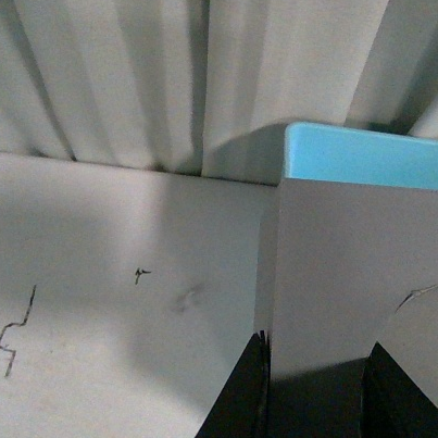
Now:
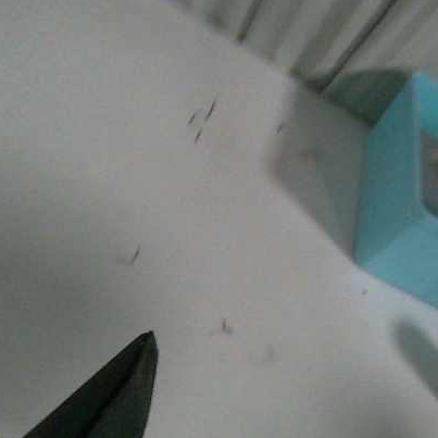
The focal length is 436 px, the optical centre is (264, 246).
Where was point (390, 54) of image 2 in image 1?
[247, 113]
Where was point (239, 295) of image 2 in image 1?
out of view
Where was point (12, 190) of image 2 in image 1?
out of view
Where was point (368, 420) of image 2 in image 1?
out of view
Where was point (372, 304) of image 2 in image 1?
out of view
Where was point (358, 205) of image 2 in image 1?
hidden
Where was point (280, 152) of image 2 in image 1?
[142, 317]
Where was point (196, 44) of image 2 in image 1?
[3, 201]
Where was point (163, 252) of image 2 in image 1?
out of view
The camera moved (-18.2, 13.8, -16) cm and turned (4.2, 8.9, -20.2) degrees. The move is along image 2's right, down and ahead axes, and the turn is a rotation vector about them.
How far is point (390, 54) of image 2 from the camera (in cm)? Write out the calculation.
In image 1: (247, 113)
Lens distortion: small
Corrected for the turn = (247, 113) rotated by (-4.2, -8.9, 20.2) degrees = (222, 136)
Parallax in x = 222 - 390 = -168 px
Pixels from centre = 222 - 264 = -42 px
Depth = (focal length * move right - pixels from centre * move ahead) / parallax = (436 * (-18.2) - (-42) * (-16)) / (-168) = (-7935.2 - 672) / (-168) = -8607.2 / (-168) = 51.2 cm
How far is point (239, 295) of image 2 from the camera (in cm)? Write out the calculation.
In image 1: out of view, so can't triangulate
Estimated depth ≈ 36.2 cm
